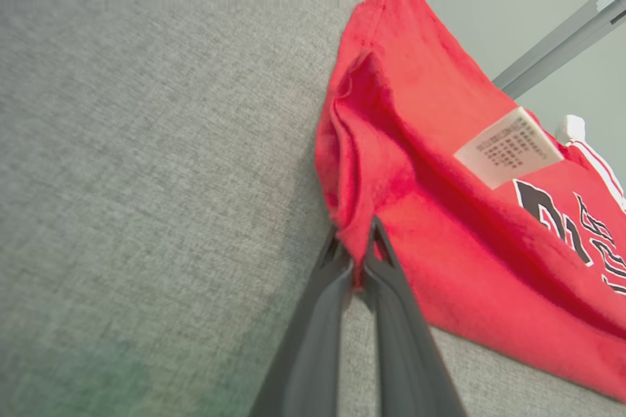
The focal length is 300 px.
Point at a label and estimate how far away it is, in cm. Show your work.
Position in the image: (511, 149)
Edges: (477, 176), (542, 131)
Size in the image = √((542 − 477)² + (176 − 131)²) = 79 px
Actual size ≈ 3.2 cm
Distance = focal length × actual size / size in the image = 300 × 3.2 / 79 = 12.2 cm
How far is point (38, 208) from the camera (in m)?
0.071
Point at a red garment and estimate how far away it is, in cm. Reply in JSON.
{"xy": [507, 290], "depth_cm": 14.4}
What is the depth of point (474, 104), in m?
0.217
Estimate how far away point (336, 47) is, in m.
0.161
